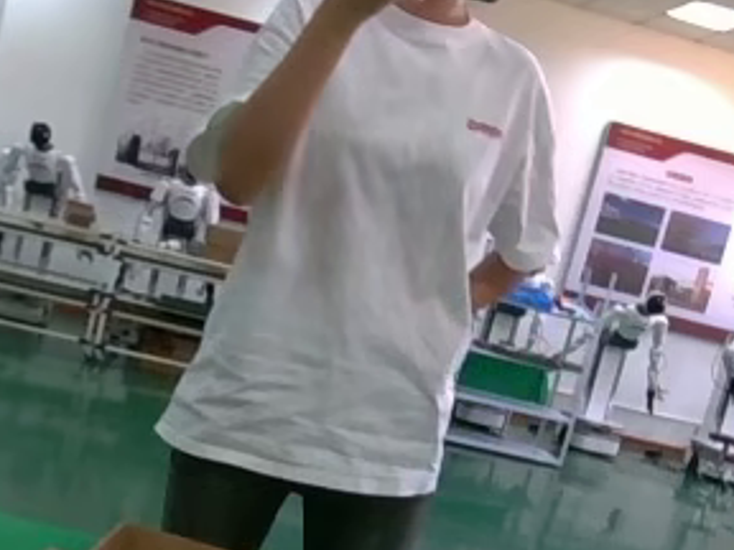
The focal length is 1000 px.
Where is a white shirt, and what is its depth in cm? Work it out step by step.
Pixel: (319, 378)
Edge pixels: (276, 476), (503, 37)
Span in the image = √((503 − 276)² + (476 − 37)²) = 494 px
Real span ≈ 66.7 cm
Distance from the camera = focal length × real span / span in the image = 1000 × 66.7 / 494 = 135.0 cm
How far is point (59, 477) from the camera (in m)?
4.396
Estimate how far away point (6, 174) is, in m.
7.730
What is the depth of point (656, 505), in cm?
676.5
